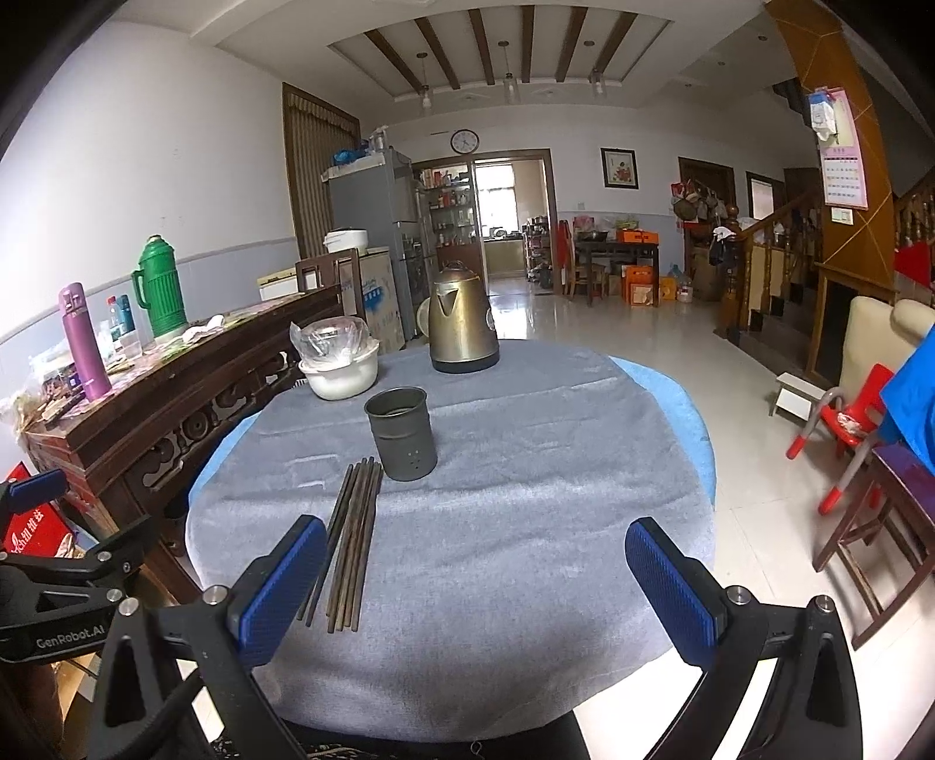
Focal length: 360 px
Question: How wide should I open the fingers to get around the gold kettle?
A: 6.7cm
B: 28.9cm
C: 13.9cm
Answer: C

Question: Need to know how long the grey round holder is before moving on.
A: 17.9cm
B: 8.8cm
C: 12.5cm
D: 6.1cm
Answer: C

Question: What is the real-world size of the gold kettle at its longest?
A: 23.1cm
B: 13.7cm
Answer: A

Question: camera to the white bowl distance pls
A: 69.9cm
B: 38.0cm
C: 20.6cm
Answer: A

